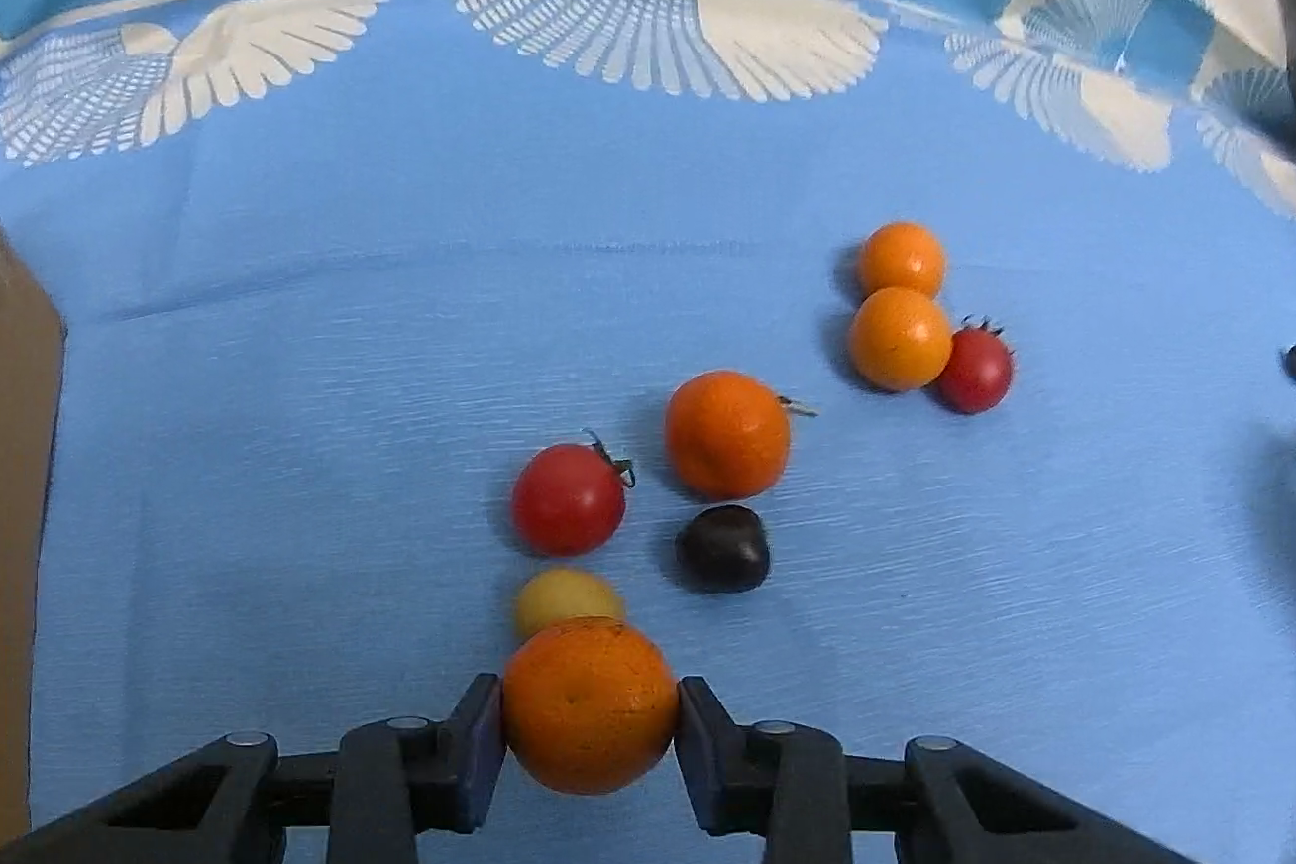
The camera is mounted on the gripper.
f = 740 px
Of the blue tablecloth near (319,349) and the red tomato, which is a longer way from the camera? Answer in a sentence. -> The blue tablecloth is the more distant one.
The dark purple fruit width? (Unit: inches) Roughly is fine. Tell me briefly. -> Close to 1 inch.
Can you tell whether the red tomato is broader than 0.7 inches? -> yes
